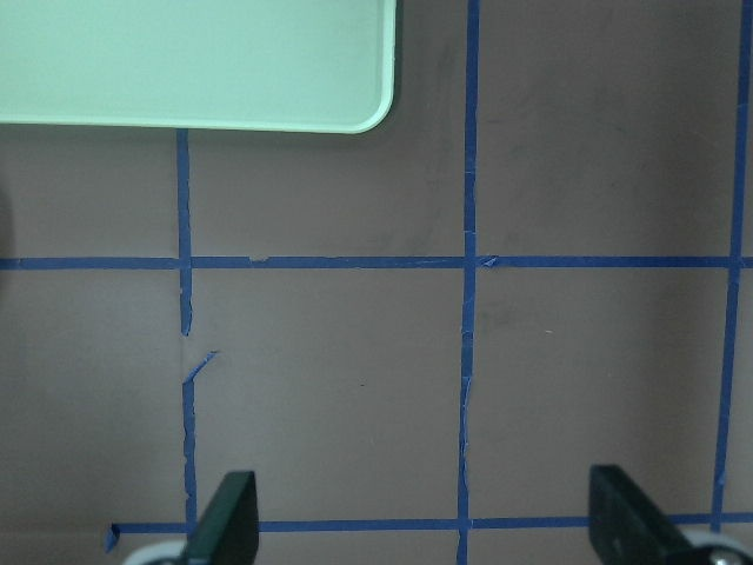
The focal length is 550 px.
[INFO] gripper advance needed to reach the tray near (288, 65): 0.313 m
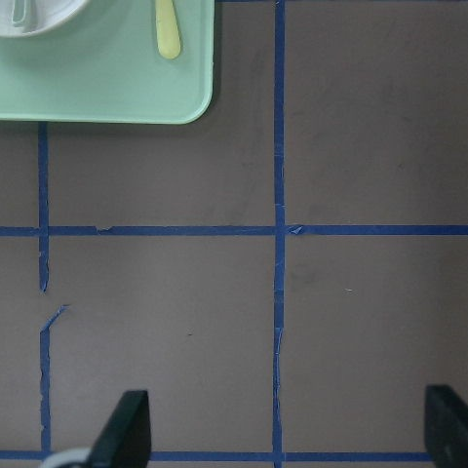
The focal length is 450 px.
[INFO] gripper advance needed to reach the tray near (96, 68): 0.320 m
